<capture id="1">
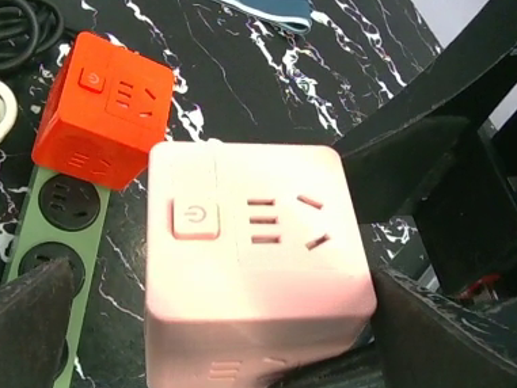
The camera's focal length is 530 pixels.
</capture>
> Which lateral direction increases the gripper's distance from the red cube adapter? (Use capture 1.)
Right
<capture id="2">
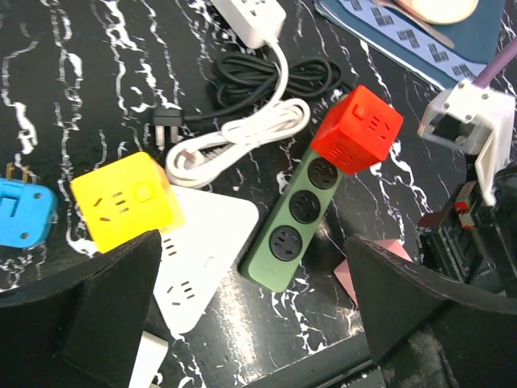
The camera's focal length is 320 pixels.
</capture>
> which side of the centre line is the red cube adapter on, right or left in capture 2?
Right
